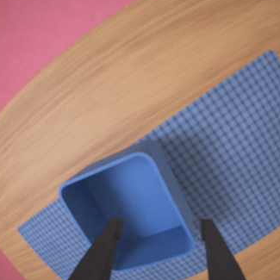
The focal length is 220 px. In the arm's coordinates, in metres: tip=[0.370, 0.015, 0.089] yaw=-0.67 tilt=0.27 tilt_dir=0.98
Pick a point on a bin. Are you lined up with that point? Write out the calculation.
Bin: at (134, 203)
Spot straight below the gripper: (169, 165)
Error right in the image ≈ -0.054 m
Error up in the image ≈ -0.061 m
Image right, in the arm's axes = (cos(yaw), sin(yaw)) = (cos(-0.67), sin(-0.67)) = (0.784, -0.621)
Image up, in the arm's axes = (-sin(yaw), cos(yaw)) = (0.621, 0.784)
Move = error right · image right + error up · image up = -0.054 · (0.784, -0.621) + (-0.061) · (0.621, 0.784) = (-0.080, -0.014) m
Target = tip + move = (0.370, 0.015) + (-0.080, -0.014) = (0.290, 0.001) m
Distance to move = √((-0.080)² + (-0.014)²) = 0.081 m
Lined up (within 0.02 m)? 0.081 ≥ 0.02, so no
